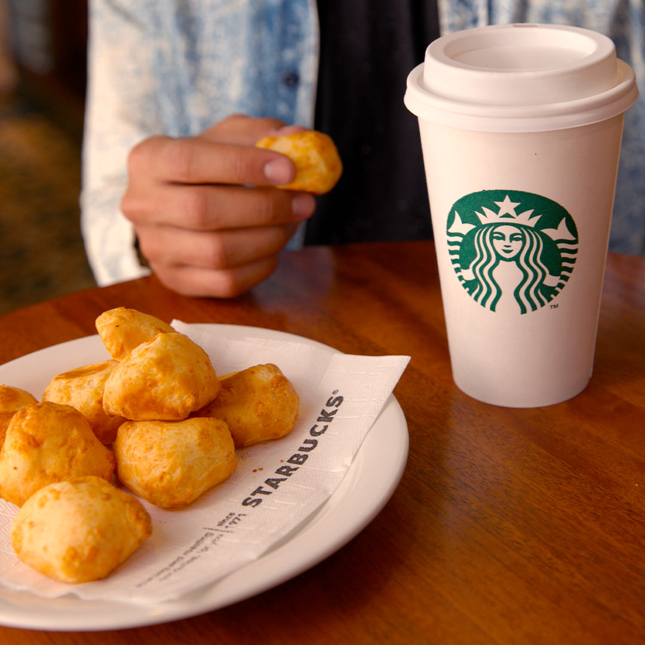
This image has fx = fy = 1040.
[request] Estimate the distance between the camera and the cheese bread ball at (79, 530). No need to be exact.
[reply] 351 mm
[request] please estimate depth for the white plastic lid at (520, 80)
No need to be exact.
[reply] 395 mm
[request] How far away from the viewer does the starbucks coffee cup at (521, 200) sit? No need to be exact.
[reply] 415 mm
